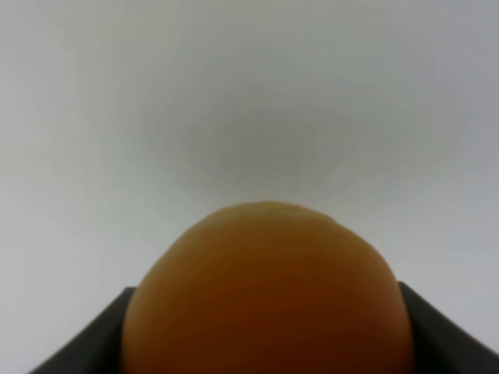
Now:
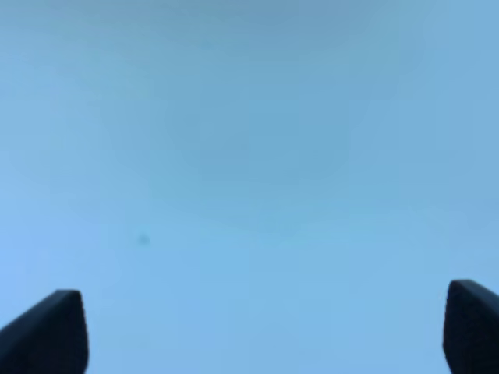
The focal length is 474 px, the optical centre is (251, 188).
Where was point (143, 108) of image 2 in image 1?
[198, 45]
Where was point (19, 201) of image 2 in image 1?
[3, 217]
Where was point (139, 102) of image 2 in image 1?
[189, 33]
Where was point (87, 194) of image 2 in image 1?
[115, 198]
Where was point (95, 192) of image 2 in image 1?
[127, 194]
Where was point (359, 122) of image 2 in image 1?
out of view
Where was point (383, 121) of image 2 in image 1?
out of view
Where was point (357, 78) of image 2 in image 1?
out of view
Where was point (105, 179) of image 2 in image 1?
[142, 173]
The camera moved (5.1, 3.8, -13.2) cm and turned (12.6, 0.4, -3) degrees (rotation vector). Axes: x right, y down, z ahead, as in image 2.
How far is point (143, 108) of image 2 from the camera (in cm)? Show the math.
Same point in image 1: (198, 45)
Lens distortion: small
With the camera's turn undone = (198, 45) rotated by (-12.6, -0.4, 3) degrees = (201, 151)
Disparity in x = 201 - 143 = 58 px
Pixels from centre = 201 - 251 = -50 px
Depth = (focal length × move right - pixels from centre × move ahead) / disparity = (474 × 5.1 - (-50) × (-13.2)) / 58 = (2417.4 - 660) / 58 = 1757.4 / 58 = 30.3 cm
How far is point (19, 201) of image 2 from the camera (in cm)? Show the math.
Same point in image 1: (3, 217)
Lens distortion: small
With the camera's turn undone = (3, 217) rotated by (-12.6, -0.4, 3) degrees = (-14, 311)
Disparity in y = 311 - 201 = 110 px
Pixels from centre = 311 - 188 = 123 px
Depth = (focal length × move down - pixels from centre × move ahead) / disparity = (474 × 3.8 - 123 × (-13.2)) / 110 = (1801.2 - (-1623.6)) / 110 = 3424.8 / 110 = 31.1 cm
